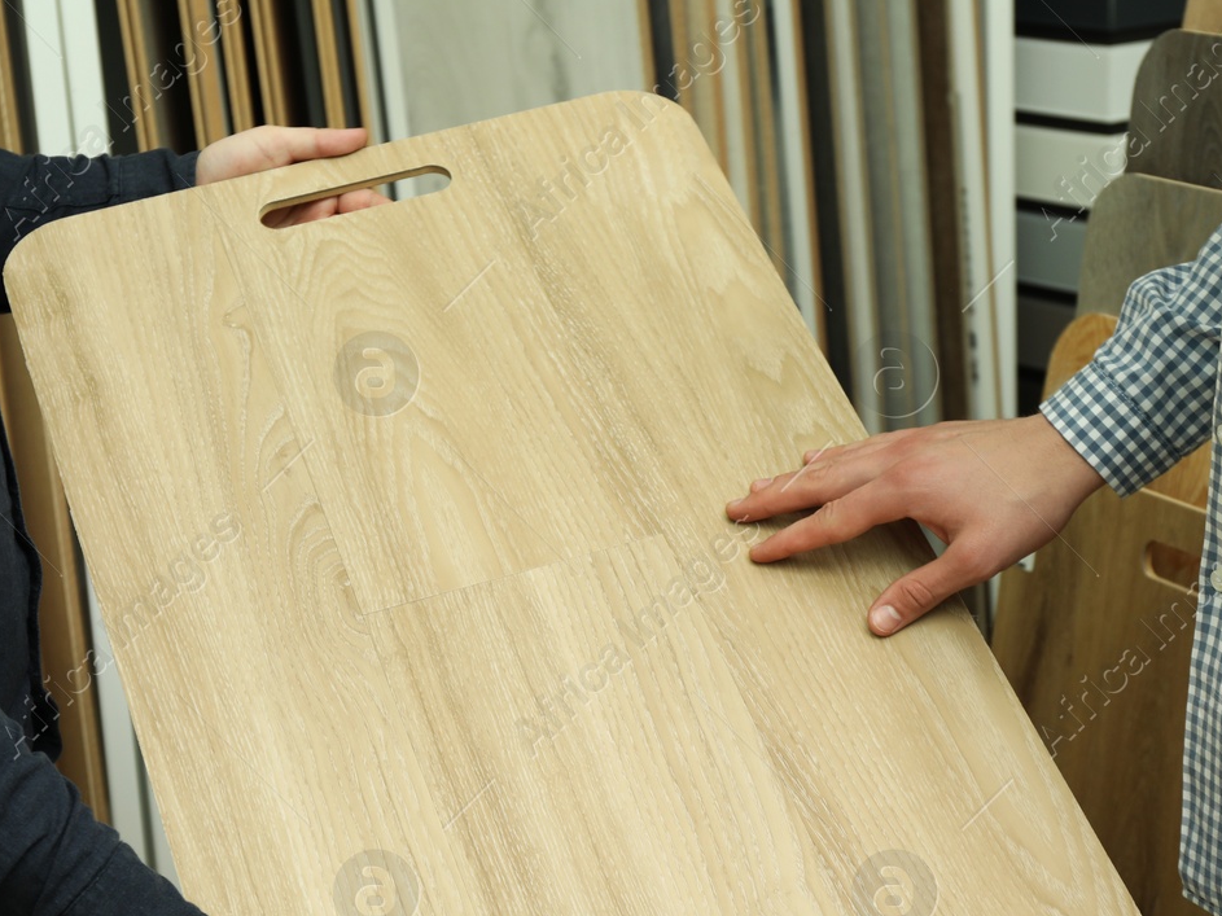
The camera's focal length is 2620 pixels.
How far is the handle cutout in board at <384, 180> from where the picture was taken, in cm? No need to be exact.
About 145 centimeters.

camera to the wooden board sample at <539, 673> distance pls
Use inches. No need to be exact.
About 50 inches.

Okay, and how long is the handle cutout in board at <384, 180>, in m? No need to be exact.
About 0.11 meters.

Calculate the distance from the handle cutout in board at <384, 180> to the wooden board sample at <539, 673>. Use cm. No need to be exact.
About 34 centimeters.

